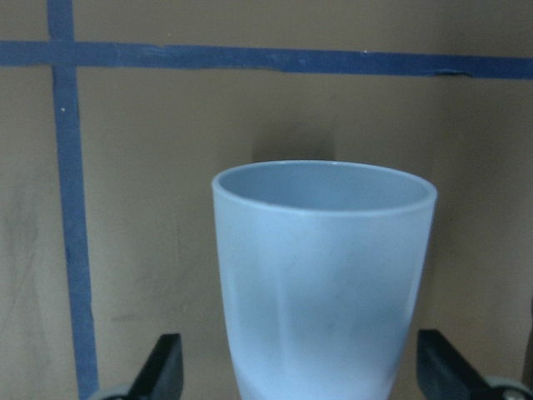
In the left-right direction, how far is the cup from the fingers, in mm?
7 millimeters right
